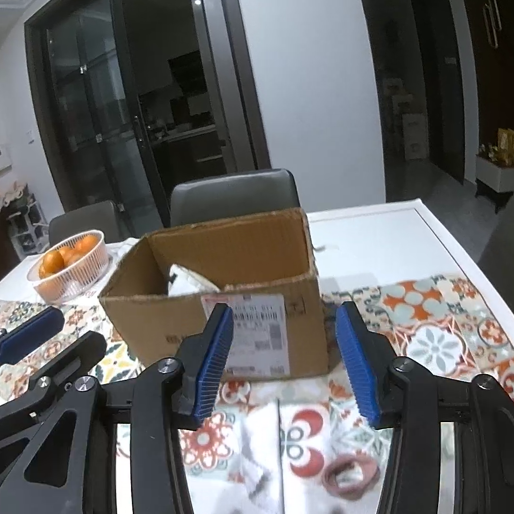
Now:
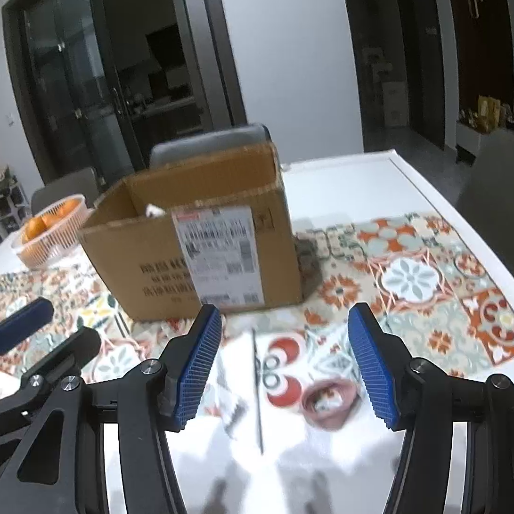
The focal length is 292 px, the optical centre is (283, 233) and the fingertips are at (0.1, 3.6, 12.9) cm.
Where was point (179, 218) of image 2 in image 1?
[207, 300]
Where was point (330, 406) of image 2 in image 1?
[350, 477]
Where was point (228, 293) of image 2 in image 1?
[254, 365]
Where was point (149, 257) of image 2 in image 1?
[175, 330]
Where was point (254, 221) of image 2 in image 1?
[286, 308]
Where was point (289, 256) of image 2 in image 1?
[317, 331]
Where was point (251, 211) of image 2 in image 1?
[283, 299]
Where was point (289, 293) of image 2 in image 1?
[314, 364]
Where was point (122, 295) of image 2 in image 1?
[145, 358]
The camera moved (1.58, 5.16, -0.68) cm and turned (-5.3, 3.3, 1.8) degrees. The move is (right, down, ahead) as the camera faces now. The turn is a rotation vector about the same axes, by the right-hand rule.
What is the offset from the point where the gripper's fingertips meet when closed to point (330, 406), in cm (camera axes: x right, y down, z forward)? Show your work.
Match in image 1: (350, 477)
Lens distortion: too large to triangulate
Estimated depth ≈ 22.0 cm
Right of the camera ≈ 4.1 cm
Down from the camera ≈ 15.1 cm
Offset = (right, down, depth) - fingertips = (4.1, 15.1, 22.0) - (0.1, 3.6, 12.9) = (4.0, 11.5, 9.1) cm
Between the fingers? no
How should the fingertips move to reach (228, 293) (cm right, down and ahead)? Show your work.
Match in image 1: (254, 365)
Lens distortion: too large to triangulate
Estimated depth ≈ 30.9 cm
Right of the camera ≈ -6.0 cm
Down from the camera ≈ 6.5 cm
Offset = (right, down, depth) - fingertips = (-6.0, 6.5, 30.9) - (0.1, 3.6, 12.9) = (-6.1, 2.9, 18.0) cm
Between the fingers? no
